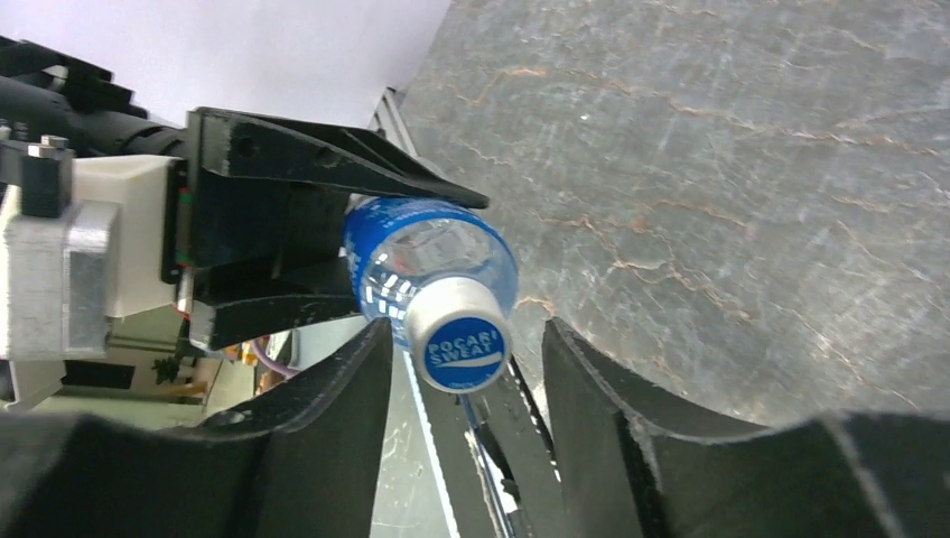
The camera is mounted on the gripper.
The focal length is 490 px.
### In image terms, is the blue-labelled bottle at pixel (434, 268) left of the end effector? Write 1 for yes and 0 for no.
1

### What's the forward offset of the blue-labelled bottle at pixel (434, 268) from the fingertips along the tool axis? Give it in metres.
approximately 0.023 metres

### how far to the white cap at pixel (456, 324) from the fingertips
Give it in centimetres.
approximately 1.2 centimetres

